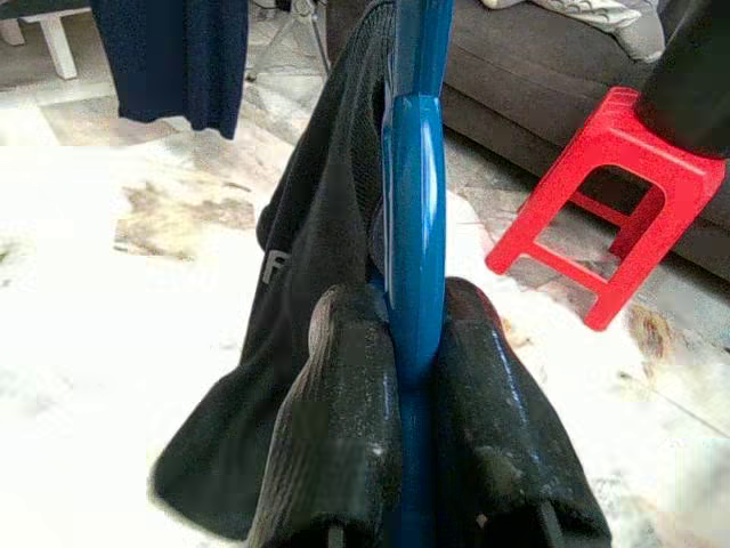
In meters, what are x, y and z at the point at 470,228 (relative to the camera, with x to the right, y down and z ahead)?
(0.273, -0.133, 1.261)

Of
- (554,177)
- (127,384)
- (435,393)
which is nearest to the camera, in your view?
(435,393)

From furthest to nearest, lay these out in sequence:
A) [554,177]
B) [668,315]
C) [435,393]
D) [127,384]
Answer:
[668,315] > [554,177] > [127,384] > [435,393]

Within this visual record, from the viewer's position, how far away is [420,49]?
0.242 feet

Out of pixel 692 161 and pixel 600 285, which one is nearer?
pixel 692 161

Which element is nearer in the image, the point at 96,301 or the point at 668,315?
the point at 96,301

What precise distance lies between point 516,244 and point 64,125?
118.9cm

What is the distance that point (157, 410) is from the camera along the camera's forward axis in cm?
77.8

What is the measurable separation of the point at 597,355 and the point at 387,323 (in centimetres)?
114.2

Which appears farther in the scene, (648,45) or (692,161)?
(648,45)

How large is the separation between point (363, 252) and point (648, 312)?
1.317 metres

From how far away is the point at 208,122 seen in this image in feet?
3.627

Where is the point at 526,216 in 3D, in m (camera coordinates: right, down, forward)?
(0.365, -0.143, 1.075)

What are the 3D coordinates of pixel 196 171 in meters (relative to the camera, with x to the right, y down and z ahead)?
(-0.446, -0.269, 1.161)

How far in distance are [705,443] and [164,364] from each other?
1.125 meters

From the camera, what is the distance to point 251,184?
3.857ft

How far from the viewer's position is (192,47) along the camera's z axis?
94.7 centimetres

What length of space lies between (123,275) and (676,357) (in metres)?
1.290

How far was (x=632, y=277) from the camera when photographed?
3.354 ft

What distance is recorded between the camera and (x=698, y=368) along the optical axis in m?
1.122

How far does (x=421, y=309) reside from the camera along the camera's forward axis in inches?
2.77

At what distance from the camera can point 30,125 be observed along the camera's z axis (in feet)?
3.726

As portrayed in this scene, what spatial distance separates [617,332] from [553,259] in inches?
10.17
